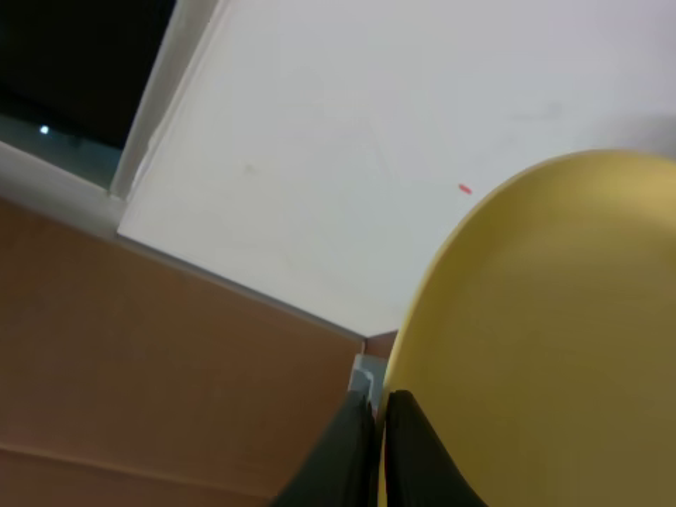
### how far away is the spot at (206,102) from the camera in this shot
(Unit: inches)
~12.2 in

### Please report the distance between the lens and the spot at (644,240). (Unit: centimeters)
~15.3 cm

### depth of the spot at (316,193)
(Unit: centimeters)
~36.7 cm

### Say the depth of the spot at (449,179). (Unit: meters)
~0.312 m

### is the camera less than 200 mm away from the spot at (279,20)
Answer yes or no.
no

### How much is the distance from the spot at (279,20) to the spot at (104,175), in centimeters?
~35.0 cm

